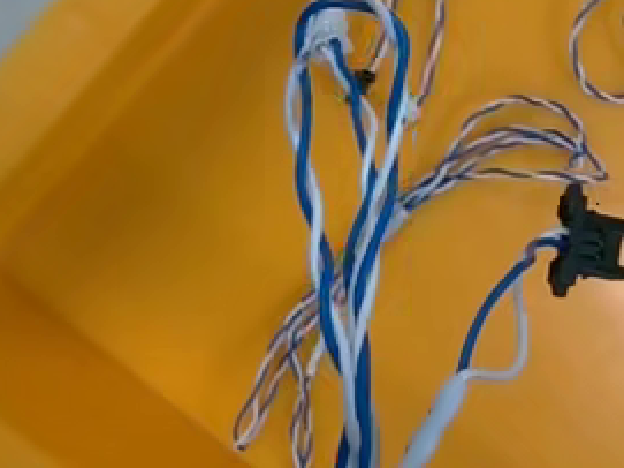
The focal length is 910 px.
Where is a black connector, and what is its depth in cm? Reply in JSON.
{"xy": [592, 245], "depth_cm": 27.0}
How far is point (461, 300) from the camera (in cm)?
26.9
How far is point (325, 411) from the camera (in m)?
0.266
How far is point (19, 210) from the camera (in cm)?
24.9
